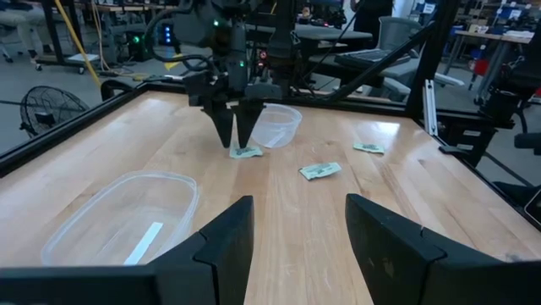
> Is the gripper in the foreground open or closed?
It's open.
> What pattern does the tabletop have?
The tabletop has a light wood grain pattern.
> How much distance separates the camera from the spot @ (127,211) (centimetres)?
32.9 centimeters.
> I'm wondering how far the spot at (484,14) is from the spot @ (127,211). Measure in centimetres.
507.3 centimeters.
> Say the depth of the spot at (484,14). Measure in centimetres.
377.2 centimeters.
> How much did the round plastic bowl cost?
The photo can't show what the bowl cost, so I can't tell.
